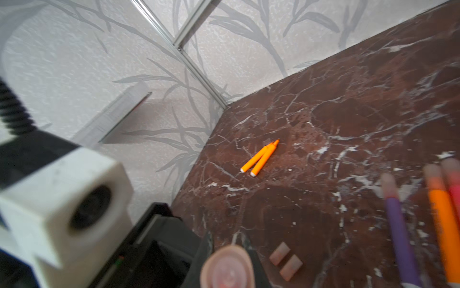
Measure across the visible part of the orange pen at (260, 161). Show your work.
Real size ≈ 11.7 cm
Opposite edges: (251, 175), (276, 140)
Apparent size = √((276 − 251)² + (175 − 140)²) = 43 px
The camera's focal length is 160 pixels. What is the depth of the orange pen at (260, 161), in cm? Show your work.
Depth = focal length × real size ÷ apparent size = 160 × 11.7 ÷ 43 = 43.5 cm
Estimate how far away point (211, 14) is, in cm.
64.1
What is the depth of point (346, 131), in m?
0.339
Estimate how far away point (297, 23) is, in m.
0.547
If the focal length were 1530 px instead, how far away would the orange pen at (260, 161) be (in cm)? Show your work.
Depth = focal length × real size ÷ apparent size = 1530 × 11.7 ÷ 43 = 416.3 cm
